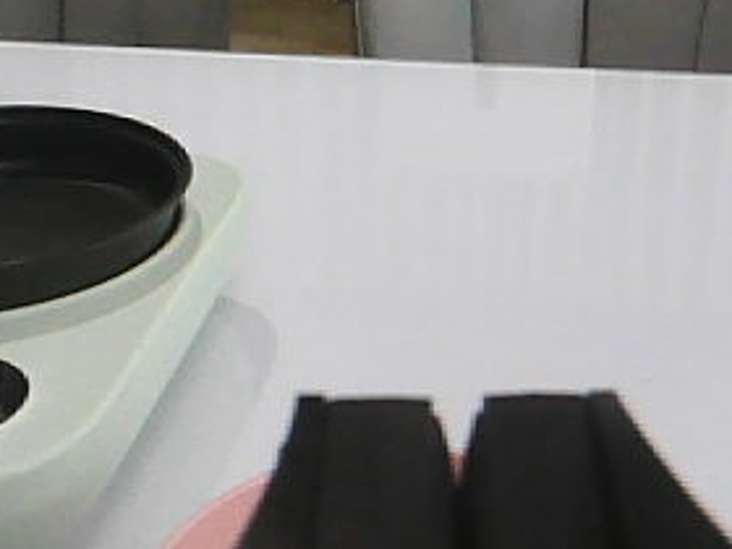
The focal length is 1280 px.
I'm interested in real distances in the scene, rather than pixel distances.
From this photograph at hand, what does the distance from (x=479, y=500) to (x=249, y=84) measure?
780 mm

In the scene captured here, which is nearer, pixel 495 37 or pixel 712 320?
pixel 712 320

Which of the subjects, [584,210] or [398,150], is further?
[398,150]

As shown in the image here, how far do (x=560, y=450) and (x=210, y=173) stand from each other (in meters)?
0.471

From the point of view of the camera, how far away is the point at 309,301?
585 mm

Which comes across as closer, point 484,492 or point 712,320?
point 484,492

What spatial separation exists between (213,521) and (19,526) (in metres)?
0.064

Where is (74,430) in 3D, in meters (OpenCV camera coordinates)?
(-0.085, 0.045, 0.390)

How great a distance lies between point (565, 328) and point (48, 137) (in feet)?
0.797

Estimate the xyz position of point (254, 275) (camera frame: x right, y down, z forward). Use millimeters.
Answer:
(-52, 0, 608)

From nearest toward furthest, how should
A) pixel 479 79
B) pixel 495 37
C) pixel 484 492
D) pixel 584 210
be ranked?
pixel 484 492 < pixel 584 210 < pixel 479 79 < pixel 495 37

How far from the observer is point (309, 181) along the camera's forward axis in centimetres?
70.8

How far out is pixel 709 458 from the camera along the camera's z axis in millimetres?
478

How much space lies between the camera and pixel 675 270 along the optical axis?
61.5 cm

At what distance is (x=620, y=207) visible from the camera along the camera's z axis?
68.1cm

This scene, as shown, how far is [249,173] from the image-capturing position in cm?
71.9

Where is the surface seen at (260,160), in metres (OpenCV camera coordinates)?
(-0.060, -0.065, 0.734)

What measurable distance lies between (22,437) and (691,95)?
585 millimetres

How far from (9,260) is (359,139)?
0.309 meters

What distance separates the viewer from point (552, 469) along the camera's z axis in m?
0.102

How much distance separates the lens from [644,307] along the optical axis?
58.0 cm

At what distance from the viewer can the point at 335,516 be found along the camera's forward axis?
9.5 cm

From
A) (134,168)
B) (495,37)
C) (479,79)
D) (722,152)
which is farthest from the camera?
(495,37)
